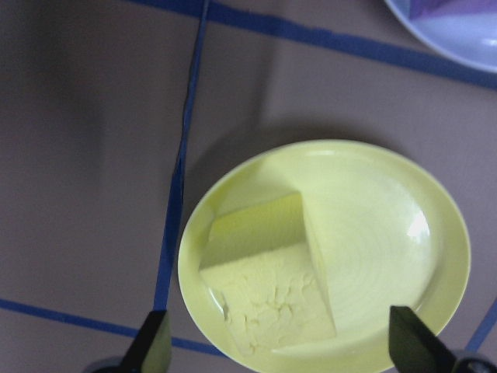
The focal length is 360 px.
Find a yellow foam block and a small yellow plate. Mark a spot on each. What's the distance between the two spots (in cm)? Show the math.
Yellow foam block: pixel (268, 279), depth ≈ 19.0 cm
Small yellow plate: pixel (389, 233), depth ≈ 23.5 cm
Gap in the image plane ≈ 8.3 cm
Depth gap = 23.5 - 19.0 = 4.5 cm
Distance = sqrt(gap in the image plane^2 + depth gap^2) = sqrt(8.3^2 + 4.5^2) = 9.4 cm
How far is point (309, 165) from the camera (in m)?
0.220
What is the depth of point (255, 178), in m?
0.223
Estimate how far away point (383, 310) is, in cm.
25.9
